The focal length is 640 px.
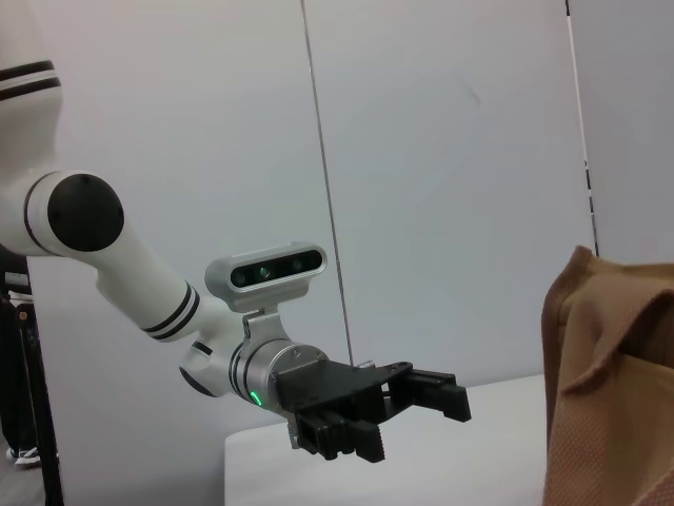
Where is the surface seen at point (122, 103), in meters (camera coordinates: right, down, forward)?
(-0.291, -0.199, 0.846)

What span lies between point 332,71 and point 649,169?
0.451 meters

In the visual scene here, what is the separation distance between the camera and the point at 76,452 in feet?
2.600

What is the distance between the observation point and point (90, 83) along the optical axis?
0.838 metres

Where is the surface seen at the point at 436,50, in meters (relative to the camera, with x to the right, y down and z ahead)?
(0.134, -0.298, 0.931)

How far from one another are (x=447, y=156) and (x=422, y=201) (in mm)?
76

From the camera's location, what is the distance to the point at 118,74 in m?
0.845

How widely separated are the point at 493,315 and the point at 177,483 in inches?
19.48

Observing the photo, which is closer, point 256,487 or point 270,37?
point 256,487

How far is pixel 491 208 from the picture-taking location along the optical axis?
948mm

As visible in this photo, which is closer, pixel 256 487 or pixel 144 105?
pixel 256 487

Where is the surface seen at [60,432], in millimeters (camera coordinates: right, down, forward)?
(-347, 217, 788)

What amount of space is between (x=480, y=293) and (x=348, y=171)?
0.267m

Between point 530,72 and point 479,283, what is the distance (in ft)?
1.063

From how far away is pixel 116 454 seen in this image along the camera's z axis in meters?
0.802

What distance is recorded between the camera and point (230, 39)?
0.874 meters

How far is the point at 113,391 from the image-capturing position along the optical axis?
0.799m

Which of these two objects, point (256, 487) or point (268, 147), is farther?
point (268, 147)

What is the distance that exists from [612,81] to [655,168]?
142 mm

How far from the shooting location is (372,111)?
0.912 meters

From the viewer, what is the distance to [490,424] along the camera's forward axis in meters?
0.775
